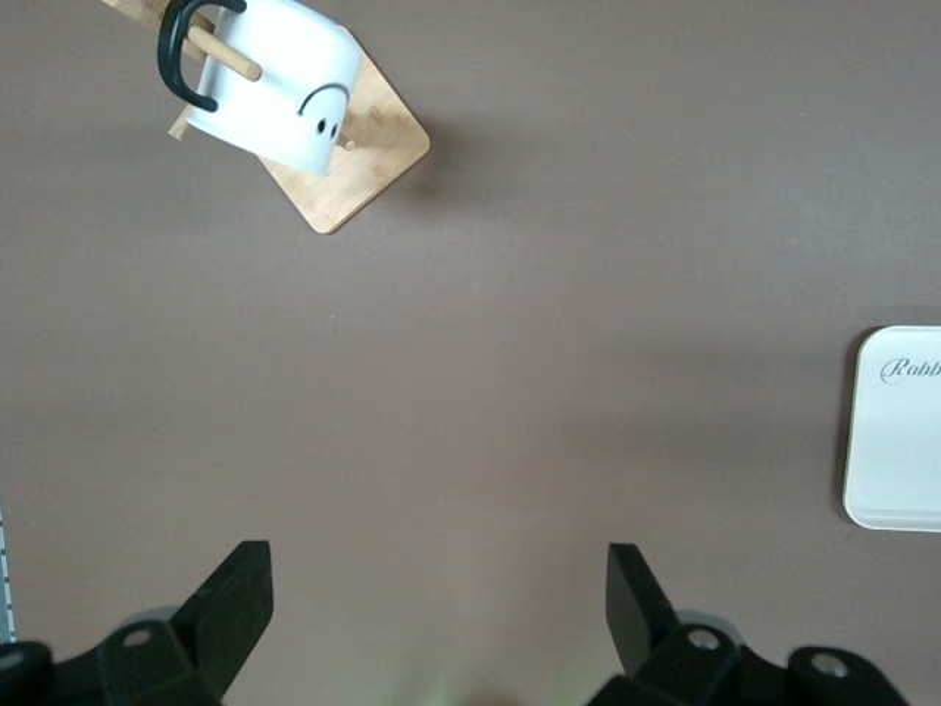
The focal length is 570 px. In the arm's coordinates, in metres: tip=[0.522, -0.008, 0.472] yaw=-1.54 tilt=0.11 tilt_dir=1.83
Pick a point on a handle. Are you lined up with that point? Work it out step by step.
Handle: at (174, 25)
Where the gripper would land: (511, 366)
Error right in the picture ≈ -0.161 m
Error up in the picture ≈ 0.226 m
Picture right, in the arm's axes = (cos(yaw), sin(yaw)) = (cos(-1.54), sin(-1.54)) = (0.031, -1.000)
Picture up, in the arm's axes = (-sin(yaw), cos(yaw)) = (1.000, 0.031)
Move = error right × picture right + error up × picture up = -0.161 × (0.031, -1.000) + 0.226 × (1.000, 0.031) = (0.221, 0.168) m
Goal = tip + move = (0.522, -0.008) + (0.221, 0.168) = (0.743, 0.160) m
Distance to move = √(0.221² + 0.168²) = 0.278 m
Lined up (within 0.02 m)? 0.278 ≥ 0.02, so no
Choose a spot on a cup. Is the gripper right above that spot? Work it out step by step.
Cup: at (283, 116)
Where the gripper would land: (511, 366)
Error right in the picture ≈ -0.120 m
Error up in the picture ≈ 0.188 m
Picture right, in the arm's axes = (cos(yaw), sin(yaw)) = (cos(-1.54), sin(-1.54)) = (0.031, -1.000)
Picture up, in the arm's axes = (-sin(yaw), cos(yaw)) = (1.000, 0.031)
Move = error right × picture right + error up × picture up = -0.120 × (0.031, -1.000) + 0.188 × (1.000, 0.031) = (0.184, 0.126) m
Goal = tip + move = (0.522, -0.008) + (0.184, 0.126) = (0.706, 0.118) m
Distance to move = √(0.184² + 0.126²) = 0.223 m
Lined up (within 0.02 m)? 0.223 ≥ 0.02, so no
